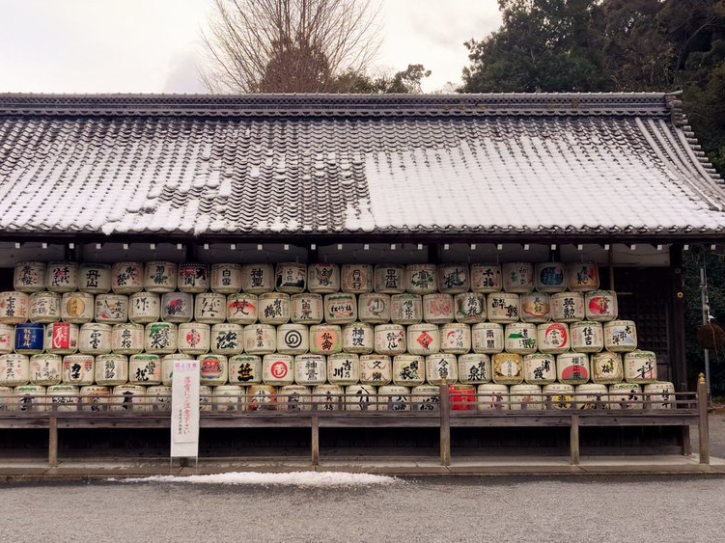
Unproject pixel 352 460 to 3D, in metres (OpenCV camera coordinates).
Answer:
(-0.16, 3.10, 11.24)

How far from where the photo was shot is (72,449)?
36.9ft

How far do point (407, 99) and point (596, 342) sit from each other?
7.01 meters

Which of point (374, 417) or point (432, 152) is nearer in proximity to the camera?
point (374, 417)

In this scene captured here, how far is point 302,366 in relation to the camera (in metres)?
11.3

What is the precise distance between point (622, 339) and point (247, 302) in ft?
20.4

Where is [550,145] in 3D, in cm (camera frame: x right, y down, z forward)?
(390, -263, 1454)

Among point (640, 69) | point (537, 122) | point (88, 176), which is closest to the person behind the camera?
point (88, 176)

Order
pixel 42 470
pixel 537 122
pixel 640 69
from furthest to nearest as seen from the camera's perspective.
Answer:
1. pixel 640 69
2. pixel 537 122
3. pixel 42 470

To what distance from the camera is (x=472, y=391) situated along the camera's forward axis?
11435mm

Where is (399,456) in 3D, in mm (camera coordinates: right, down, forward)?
(604, 3085, 11483)

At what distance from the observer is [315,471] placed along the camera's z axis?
10172 millimetres

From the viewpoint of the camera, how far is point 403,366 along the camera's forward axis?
449 inches

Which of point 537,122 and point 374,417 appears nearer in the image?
point 374,417

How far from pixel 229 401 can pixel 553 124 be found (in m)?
9.34

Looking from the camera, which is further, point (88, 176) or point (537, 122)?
point (537, 122)

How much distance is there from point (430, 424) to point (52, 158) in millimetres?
8997

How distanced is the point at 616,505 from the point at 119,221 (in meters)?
8.31

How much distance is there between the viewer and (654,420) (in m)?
11.0

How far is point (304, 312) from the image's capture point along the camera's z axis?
11557 mm

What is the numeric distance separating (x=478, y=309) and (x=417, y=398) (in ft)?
6.02

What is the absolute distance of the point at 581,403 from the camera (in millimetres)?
11147

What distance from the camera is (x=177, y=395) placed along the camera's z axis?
33.1 feet
